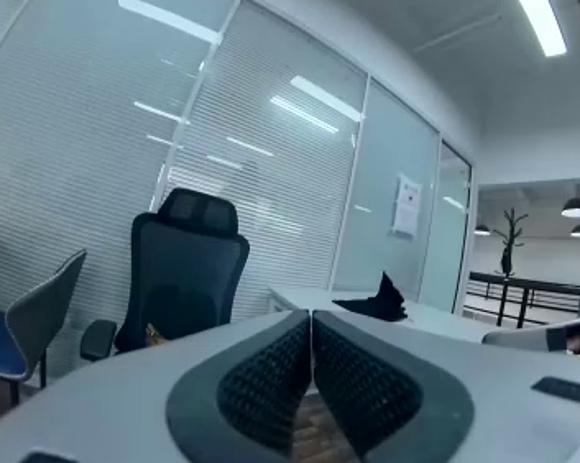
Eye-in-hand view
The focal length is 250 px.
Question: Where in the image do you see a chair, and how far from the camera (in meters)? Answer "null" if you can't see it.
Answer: column 181, row 271, 1.05 metres

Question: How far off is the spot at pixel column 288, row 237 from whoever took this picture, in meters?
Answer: 1.47

